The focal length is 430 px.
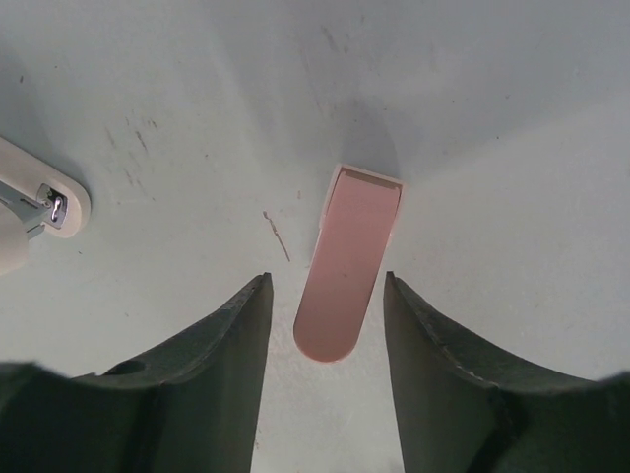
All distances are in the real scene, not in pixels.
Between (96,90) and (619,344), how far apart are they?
9.70 inches

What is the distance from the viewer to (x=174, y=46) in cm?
16.0

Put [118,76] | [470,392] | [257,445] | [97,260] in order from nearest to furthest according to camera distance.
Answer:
[470,392]
[118,76]
[97,260]
[257,445]

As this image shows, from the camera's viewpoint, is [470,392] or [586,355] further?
[586,355]

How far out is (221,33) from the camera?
0.15 meters

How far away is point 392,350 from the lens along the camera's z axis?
0.411 feet

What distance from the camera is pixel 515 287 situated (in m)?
0.18

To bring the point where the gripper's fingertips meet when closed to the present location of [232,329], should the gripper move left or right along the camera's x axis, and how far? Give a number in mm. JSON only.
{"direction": "left", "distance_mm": 22}

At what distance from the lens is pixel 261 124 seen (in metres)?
0.17

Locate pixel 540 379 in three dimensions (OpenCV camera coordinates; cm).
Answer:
(3.6, 2.3, 6.6)

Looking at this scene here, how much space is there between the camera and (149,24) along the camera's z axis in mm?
158

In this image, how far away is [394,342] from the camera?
12.2 centimetres

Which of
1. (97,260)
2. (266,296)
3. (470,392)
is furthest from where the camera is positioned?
(97,260)

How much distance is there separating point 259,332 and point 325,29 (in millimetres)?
104

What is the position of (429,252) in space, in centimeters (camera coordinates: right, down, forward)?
(4.9, 0.7, 17.8)

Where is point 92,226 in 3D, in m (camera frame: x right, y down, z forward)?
(-0.107, -0.005, 0.207)

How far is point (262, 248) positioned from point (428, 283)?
7.6cm

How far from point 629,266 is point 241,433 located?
0.524 feet

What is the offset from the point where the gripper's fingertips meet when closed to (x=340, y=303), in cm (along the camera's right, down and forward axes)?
(0.4, 0.4, -1.4)

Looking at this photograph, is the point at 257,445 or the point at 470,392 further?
the point at 257,445

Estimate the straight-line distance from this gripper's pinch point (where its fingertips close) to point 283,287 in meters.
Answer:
0.06

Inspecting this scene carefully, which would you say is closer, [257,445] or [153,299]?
[153,299]

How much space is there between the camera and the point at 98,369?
256 millimetres

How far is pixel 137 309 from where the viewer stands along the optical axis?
8.94 inches

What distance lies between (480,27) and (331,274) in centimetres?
9.5

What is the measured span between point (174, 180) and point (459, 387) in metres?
0.16

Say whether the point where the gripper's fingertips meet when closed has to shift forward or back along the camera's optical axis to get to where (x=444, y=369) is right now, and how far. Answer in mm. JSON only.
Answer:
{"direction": "back", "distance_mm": 77}
